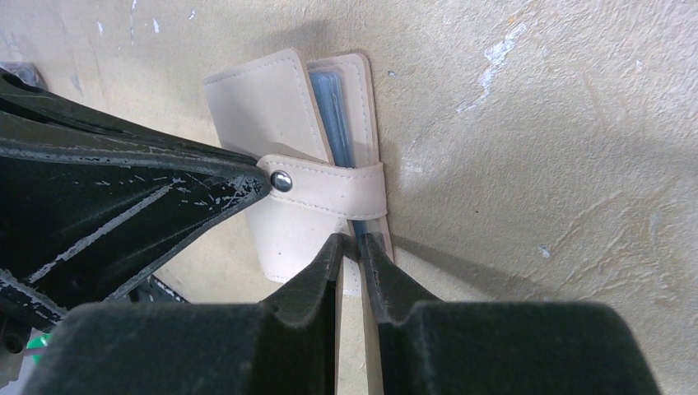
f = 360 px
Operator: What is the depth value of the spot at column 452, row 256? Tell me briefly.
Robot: Somewhere near 14.0 centimetres.
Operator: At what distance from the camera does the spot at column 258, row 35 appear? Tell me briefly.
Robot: Somewhere near 15.6 centimetres.
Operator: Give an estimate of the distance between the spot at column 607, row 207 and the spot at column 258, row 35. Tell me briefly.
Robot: Approximately 14.7 centimetres.
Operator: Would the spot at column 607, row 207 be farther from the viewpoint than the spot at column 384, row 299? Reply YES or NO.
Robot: YES
